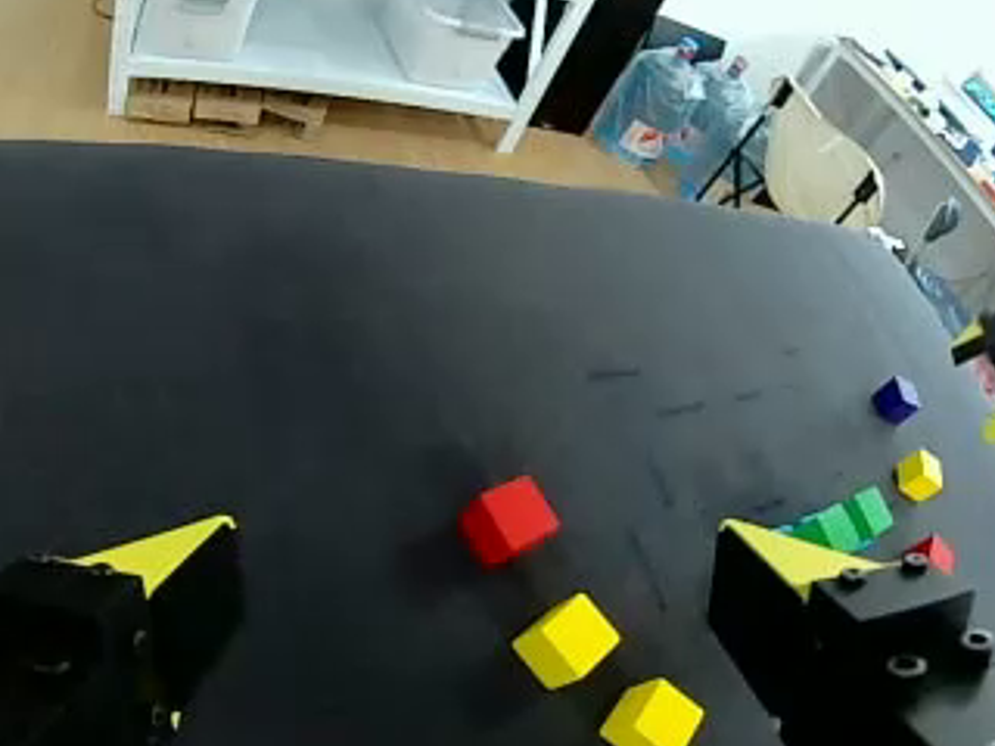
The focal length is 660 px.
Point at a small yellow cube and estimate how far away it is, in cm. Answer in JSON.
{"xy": [918, 477], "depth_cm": 44.1}
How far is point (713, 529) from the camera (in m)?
0.359
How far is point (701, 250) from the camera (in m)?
0.562
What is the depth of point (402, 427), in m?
0.323
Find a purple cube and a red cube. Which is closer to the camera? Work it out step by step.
Purple cube: at (897, 402), depth ≈ 50.4 cm
Red cube: at (511, 517), depth ≈ 28.0 cm
Comparison: 28.0 < 50.4
Answer: red cube
